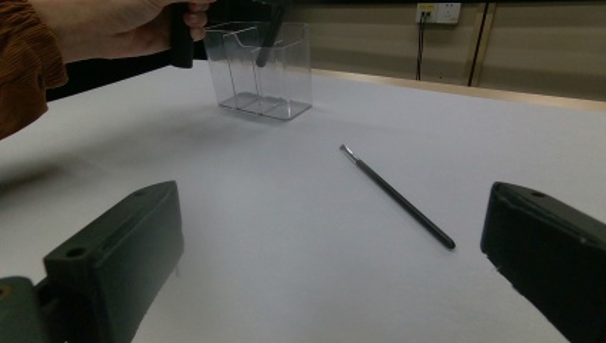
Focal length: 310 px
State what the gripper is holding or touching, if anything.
Nothing; the gripper is open and empty.
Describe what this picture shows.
A slim dark brush-like tool lies on a white table between two dark gripper fingers, while a person's hand holds a black object near a clear divided container in the background.
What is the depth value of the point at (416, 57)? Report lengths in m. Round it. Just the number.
1.43
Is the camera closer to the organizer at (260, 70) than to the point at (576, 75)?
yes
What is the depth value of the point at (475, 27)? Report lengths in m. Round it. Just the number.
1.27
